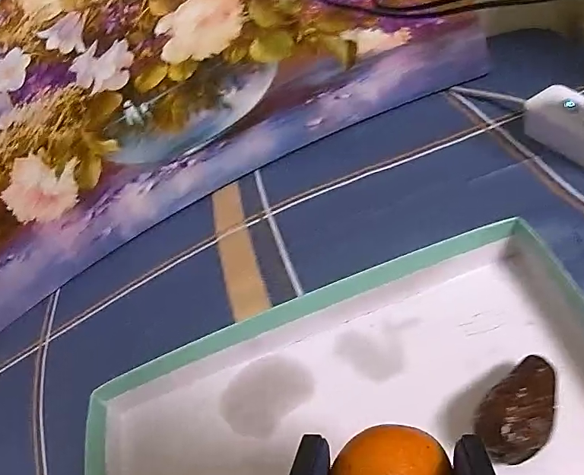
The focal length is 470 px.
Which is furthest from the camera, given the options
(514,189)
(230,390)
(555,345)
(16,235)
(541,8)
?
(541,8)

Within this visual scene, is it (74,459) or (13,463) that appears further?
(13,463)

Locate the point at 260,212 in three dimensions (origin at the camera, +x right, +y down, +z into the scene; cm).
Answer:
(-2.6, -2.0, 37.6)

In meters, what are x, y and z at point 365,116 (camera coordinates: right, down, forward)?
(0.064, -0.113, 0.420)

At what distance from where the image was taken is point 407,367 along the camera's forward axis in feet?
0.772

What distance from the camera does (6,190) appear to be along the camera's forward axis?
0.386 metres

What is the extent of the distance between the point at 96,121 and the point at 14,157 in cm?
8.8

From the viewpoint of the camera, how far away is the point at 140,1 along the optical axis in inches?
13.47

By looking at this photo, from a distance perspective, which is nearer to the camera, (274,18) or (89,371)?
(89,371)

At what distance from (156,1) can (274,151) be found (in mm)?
176

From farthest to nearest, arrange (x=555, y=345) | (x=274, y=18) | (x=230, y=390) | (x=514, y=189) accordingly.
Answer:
1. (x=274, y=18)
2. (x=514, y=189)
3. (x=230, y=390)
4. (x=555, y=345)

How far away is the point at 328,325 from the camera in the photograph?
0.270 meters

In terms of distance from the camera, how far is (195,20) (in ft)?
1.177

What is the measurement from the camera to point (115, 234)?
1.405 ft

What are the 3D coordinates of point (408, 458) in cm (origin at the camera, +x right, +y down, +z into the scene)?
(2.7, 5.4, 10.2)

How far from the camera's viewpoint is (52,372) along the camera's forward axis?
351 millimetres

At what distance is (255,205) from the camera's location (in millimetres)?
387

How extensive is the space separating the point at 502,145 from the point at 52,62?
38.1 cm

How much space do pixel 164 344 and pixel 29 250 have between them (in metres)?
0.211

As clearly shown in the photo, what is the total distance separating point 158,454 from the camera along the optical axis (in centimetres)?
25.5

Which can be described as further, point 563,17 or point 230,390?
point 563,17

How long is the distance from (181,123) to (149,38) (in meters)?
0.083

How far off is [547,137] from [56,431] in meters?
0.438
